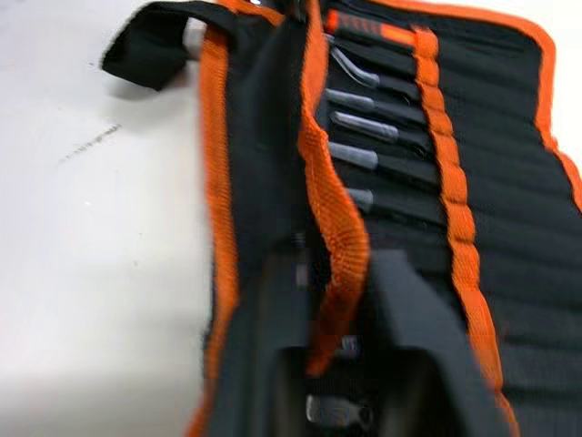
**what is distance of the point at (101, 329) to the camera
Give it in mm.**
84 mm

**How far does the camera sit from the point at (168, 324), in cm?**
8.9 cm

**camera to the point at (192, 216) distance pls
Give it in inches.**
4.1 in

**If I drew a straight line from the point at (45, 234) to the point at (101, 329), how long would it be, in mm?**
29 mm

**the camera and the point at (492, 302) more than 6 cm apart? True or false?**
True

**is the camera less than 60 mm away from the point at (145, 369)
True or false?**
False

